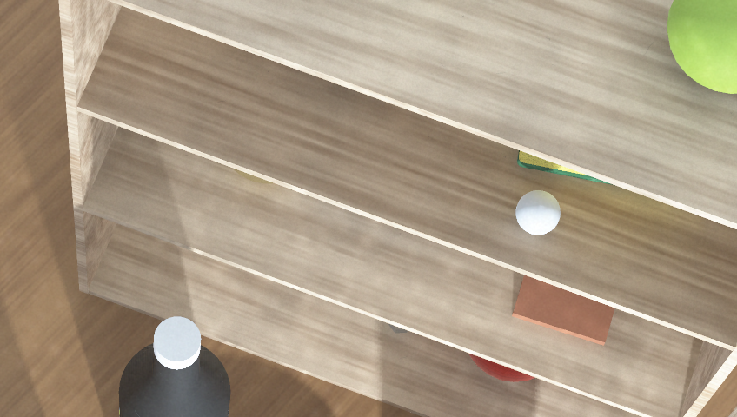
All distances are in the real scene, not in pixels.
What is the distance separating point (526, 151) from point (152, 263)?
57.1 centimetres

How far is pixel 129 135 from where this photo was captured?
5.508 feet

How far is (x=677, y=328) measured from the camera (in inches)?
58.26

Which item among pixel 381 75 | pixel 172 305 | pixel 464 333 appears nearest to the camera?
pixel 381 75

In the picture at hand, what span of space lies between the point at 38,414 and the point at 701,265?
1.832 feet

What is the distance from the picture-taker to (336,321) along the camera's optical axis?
5.993 ft

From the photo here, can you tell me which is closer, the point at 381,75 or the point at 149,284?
the point at 381,75

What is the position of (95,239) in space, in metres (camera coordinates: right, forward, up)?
(-0.204, 1.761, -0.023)

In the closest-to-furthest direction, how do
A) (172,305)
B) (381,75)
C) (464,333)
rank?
(381,75) → (464,333) → (172,305)

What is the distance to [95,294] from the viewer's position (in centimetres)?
182.0

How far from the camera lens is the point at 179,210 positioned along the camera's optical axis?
166.1cm

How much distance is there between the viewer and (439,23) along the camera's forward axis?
4.407 feet

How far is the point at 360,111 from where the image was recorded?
151.0 cm

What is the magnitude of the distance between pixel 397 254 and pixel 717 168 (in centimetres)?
38.5

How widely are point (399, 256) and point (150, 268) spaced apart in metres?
0.25

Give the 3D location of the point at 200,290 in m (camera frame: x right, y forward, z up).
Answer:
(-0.130, 1.826, -0.063)

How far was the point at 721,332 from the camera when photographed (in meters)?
1.48

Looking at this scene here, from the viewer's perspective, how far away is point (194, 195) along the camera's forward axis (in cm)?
166.7

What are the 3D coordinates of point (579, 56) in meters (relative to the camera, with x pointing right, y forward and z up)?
(0.120, 1.343, 0.086)

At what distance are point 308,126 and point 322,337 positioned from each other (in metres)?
0.35

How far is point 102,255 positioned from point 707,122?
63.6cm

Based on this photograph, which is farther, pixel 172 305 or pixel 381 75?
pixel 172 305

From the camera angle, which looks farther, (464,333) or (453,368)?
(453,368)
